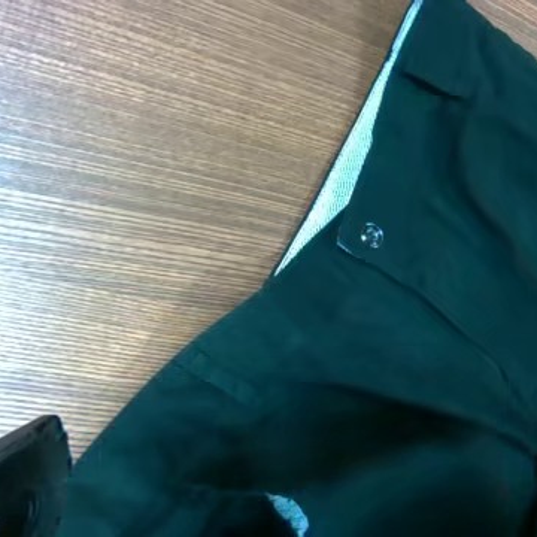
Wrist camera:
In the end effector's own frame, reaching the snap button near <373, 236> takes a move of 39mm to the right, 35mm down and 193mm forward.
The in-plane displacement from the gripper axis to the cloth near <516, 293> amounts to 140mm to the right and 83mm down.
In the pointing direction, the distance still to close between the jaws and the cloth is 211mm.
